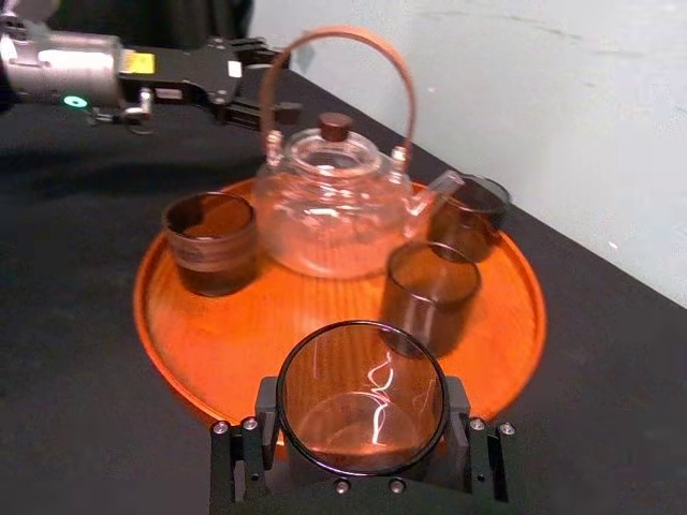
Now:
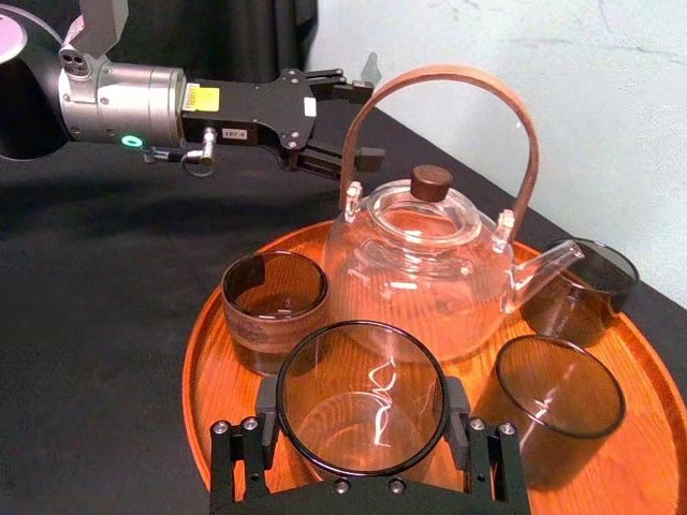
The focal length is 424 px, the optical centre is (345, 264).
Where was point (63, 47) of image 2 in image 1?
[5, 14]
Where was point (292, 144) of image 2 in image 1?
[219, 100]
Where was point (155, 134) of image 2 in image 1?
[96, 94]
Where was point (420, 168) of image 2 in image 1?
[326, 115]
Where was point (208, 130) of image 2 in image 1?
[144, 90]
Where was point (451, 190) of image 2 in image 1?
[354, 133]
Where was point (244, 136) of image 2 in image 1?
[177, 96]
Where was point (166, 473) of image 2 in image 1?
[126, 370]
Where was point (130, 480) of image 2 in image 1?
[95, 376]
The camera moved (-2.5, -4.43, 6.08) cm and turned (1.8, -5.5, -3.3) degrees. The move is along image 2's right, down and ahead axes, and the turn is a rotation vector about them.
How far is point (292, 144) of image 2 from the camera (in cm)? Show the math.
In image 1: (219, 100)
Lens distortion: small
With the camera's turn undone = (219, 100) rotated by (-1.8, 5.5, 3.3) degrees = (272, 113)
Disparity in y = 113 - 144 = -31 px
Pixels from centre = 113 - 264 = -151 px
Depth = (focal length × move down - pixels from centre × move ahead) / disparity = (424 × (-4.43) - (-151) × 6.08) / (-31) = (-1878.32 - (-918.08)) / (-31) = -960.24 / (-31) = 31.0 cm
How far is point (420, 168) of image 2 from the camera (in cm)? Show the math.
In image 1: (326, 115)
Lens distortion: small
With the camera's turn undone = (326, 115) rotated by (-1.8, 5.5, 3.3) degrees = (375, 130)
Disparity in x = 375 - 420 = -45 px
Pixels from centre = 375 - 345 = 30 px
Depth = (focal length × move right - pixels from centre × move ahead) / disparity = (424 × (-2.5) - 30 × 6.08) / (-45) = (-1060 - 182.4) / (-45) = -1242.4 / (-45) = 27.6 cm
